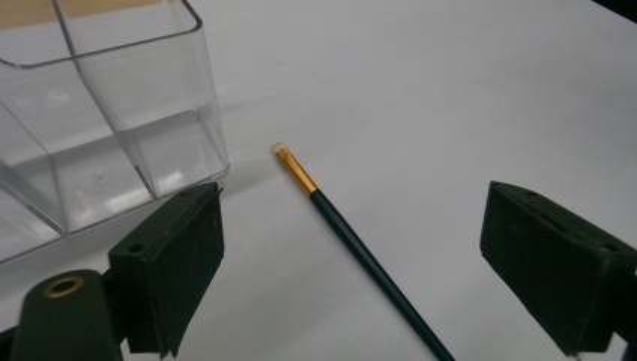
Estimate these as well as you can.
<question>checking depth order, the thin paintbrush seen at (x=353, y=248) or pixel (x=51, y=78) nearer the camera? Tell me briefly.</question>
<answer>Pixel (x=51, y=78), by the look of it.</answer>
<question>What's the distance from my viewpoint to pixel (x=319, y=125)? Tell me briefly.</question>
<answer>Maybe 21.4 centimeters.</answer>
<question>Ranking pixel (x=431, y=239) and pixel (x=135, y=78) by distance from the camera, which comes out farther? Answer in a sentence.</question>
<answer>Pixel (x=431, y=239) is the more distant one.</answer>
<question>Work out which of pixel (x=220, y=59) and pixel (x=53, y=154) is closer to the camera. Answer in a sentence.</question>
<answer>The nearer one is pixel (x=53, y=154).</answer>
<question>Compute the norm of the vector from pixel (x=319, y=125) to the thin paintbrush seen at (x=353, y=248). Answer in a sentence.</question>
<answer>It comes to 8.9 centimeters.</answer>
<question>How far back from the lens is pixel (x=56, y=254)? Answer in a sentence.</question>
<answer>Its depth is about 14.9 centimeters.</answer>
